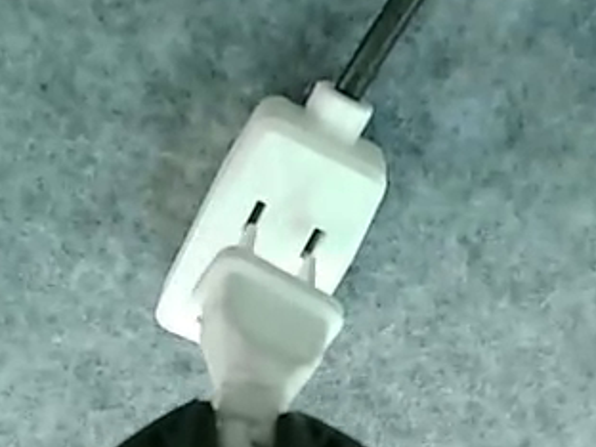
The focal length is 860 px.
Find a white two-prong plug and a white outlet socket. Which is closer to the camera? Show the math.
White two-prong plug: pixel (262, 327), depth: about 13.4 cm
White outlet socket: pixel (277, 203), depth: about 16.0 cm
Comparison: 13.4 < 16.0
Closer to the camera: white two-prong plug
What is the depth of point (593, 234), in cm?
18.0
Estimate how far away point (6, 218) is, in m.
0.181
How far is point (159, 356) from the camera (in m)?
0.196
